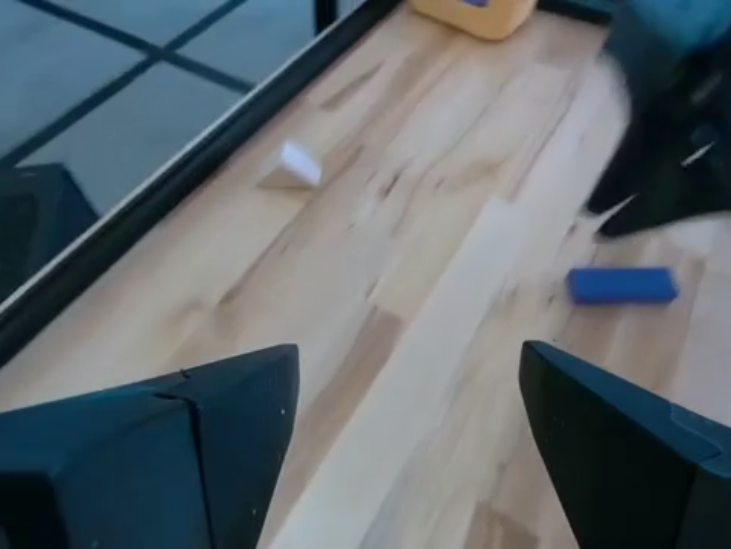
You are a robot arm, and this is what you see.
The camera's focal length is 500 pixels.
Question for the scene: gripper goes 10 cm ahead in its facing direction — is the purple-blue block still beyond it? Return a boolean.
True
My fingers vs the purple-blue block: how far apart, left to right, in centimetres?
Right: 16.7 cm.
